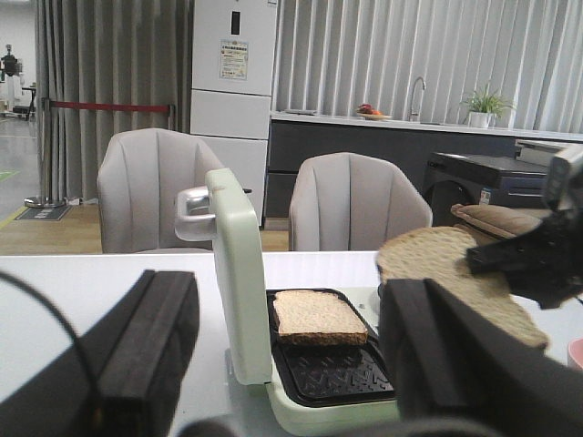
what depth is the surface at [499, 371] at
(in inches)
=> 2.9 in
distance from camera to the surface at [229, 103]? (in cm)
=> 324.8 cm
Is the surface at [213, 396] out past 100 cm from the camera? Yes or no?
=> no
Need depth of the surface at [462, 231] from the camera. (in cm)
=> 43.1 cm
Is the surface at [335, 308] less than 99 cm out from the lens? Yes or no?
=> yes
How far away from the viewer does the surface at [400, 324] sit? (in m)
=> 0.097 m
